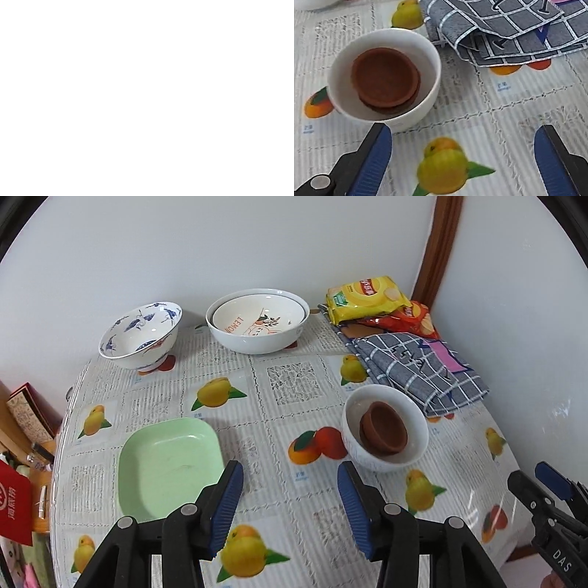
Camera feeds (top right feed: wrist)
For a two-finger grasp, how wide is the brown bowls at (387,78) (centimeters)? 7.2 centimeters
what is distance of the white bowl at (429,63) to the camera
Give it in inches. 11.6 inches
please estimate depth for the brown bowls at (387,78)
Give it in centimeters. 27.9 centimeters
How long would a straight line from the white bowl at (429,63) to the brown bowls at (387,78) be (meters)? 0.048 meters
